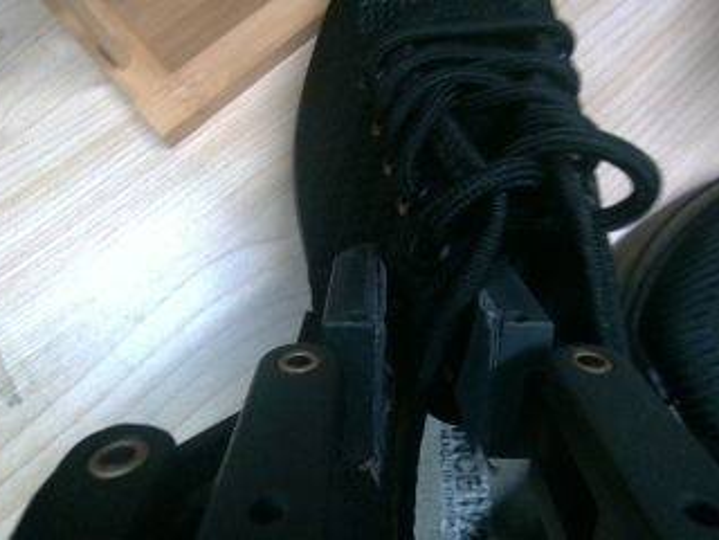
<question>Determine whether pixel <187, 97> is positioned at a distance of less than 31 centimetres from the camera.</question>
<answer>yep</answer>
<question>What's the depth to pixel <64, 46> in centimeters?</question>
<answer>Close to 21.9 centimetres.</answer>
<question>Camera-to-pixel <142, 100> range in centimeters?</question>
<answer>Estimated at 20.3 centimetres.</answer>
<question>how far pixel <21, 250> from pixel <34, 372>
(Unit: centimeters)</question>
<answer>Estimated: 5.0 centimetres.</answer>
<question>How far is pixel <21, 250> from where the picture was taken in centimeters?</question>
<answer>Maybe 19.9 centimetres.</answer>
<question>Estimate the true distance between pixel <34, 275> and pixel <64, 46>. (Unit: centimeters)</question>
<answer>~10.5 centimetres</answer>
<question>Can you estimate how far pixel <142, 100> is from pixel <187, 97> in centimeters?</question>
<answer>Roughly 1.9 centimetres in a straight line.</answer>
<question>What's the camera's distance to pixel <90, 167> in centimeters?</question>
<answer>Estimated at 20.6 centimetres.</answer>
